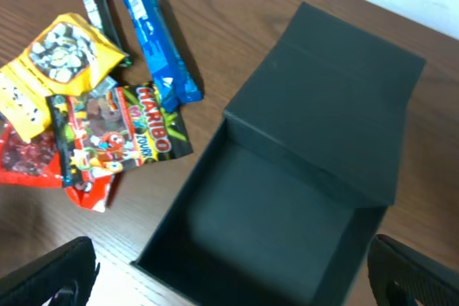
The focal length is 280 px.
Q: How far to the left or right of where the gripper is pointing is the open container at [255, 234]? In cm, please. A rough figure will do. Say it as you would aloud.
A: right by three centimetres
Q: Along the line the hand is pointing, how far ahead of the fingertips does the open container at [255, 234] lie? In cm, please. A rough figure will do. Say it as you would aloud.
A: twenty-one centimetres
